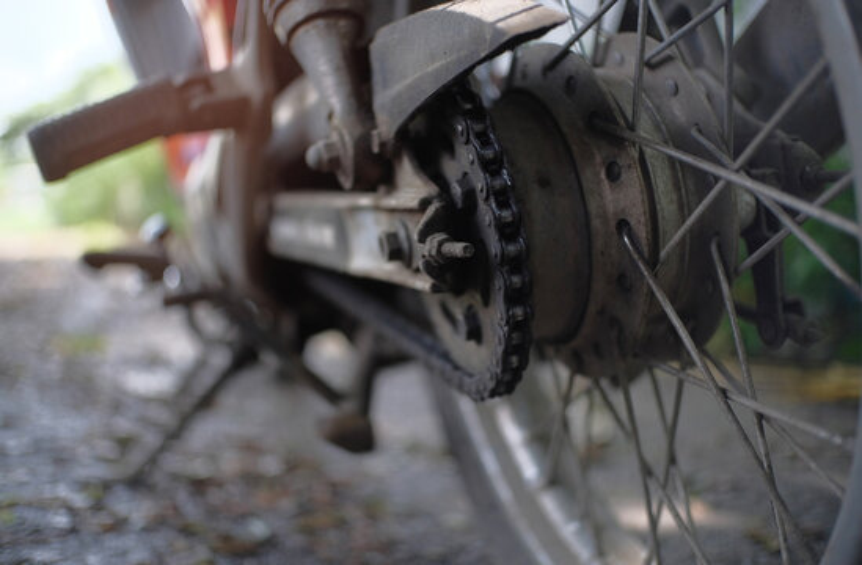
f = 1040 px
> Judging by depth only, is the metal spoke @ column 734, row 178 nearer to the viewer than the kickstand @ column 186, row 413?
yes
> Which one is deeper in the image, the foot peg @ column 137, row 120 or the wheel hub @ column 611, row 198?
the foot peg
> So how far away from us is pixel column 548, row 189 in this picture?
~0.461 m
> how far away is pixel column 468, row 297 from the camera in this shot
~0.478 m
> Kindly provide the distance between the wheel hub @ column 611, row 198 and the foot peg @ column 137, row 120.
~0.282 m
